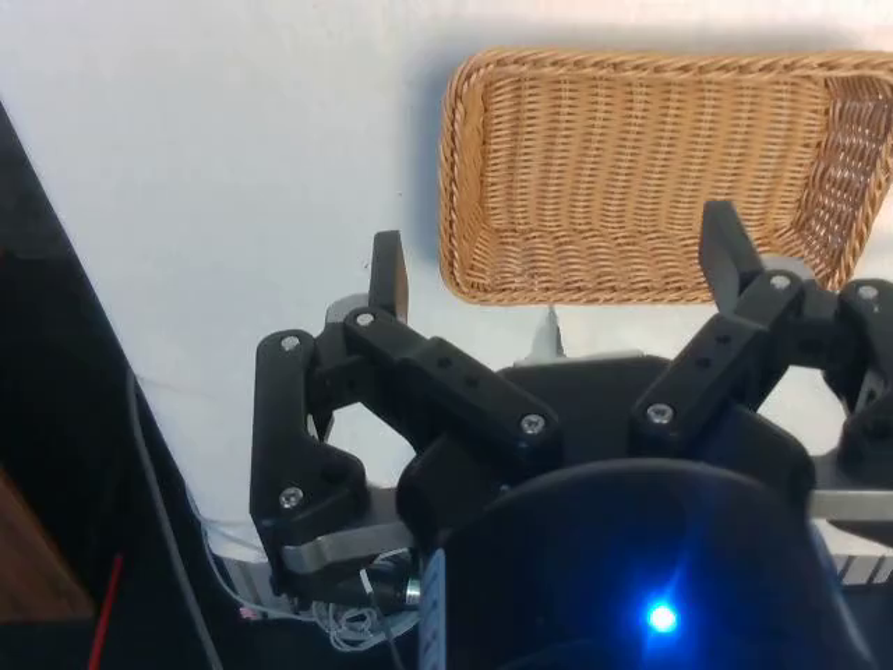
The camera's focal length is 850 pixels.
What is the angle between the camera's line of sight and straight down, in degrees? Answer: 44 degrees
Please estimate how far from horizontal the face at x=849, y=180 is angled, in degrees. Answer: 77 degrees
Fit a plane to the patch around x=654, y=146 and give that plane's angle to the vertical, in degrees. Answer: 88 degrees
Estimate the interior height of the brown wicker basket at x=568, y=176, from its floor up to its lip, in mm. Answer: 53mm
